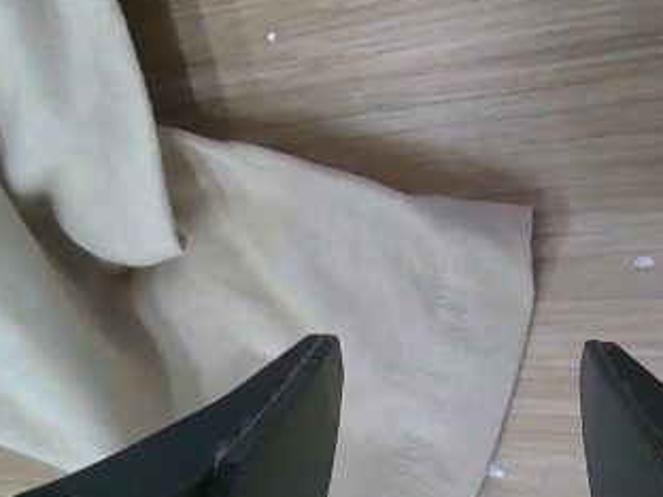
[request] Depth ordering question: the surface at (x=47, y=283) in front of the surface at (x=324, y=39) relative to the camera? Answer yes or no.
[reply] no
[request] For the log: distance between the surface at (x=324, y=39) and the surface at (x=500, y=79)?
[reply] 44 millimeters
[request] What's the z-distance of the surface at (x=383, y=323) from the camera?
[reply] 222 millimeters
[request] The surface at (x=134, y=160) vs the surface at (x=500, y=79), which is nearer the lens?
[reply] the surface at (x=500, y=79)
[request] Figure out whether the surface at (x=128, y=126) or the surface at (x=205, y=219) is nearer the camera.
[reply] the surface at (x=128, y=126)
